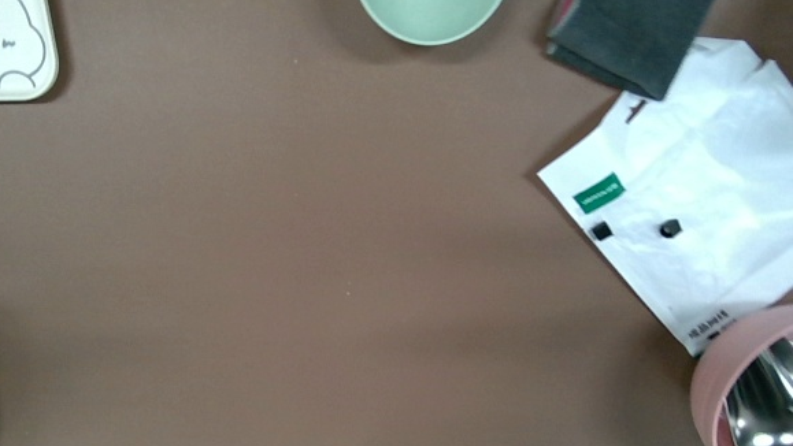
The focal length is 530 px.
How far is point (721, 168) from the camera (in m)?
0.486
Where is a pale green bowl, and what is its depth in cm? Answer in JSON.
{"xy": [423, 7], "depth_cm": 43.1}
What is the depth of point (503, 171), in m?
0.486
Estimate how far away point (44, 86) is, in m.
0.444
